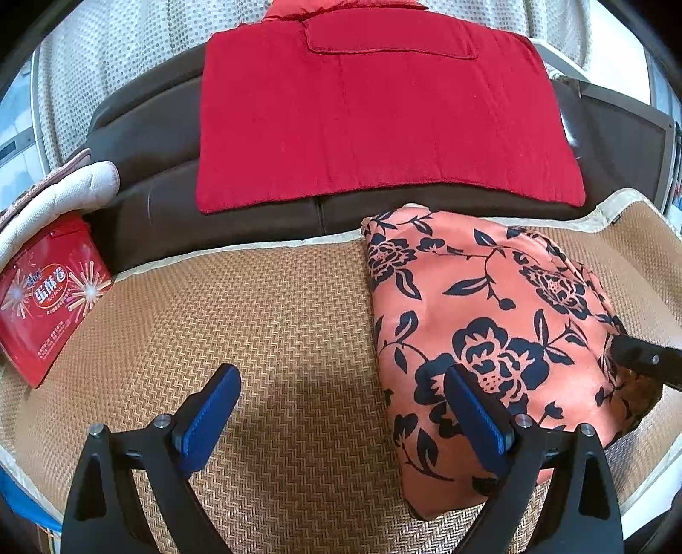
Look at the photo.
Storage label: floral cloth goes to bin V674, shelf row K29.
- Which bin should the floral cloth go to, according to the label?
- The floral cloth should go to bin V674.
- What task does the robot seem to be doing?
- It seems to be handling or tidying a piece of patterned fabric on a sofa.
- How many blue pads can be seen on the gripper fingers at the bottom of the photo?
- Two
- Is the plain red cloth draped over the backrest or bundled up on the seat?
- It is draped over the backrest.
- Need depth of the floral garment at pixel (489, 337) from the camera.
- Approx. 5.8 inches
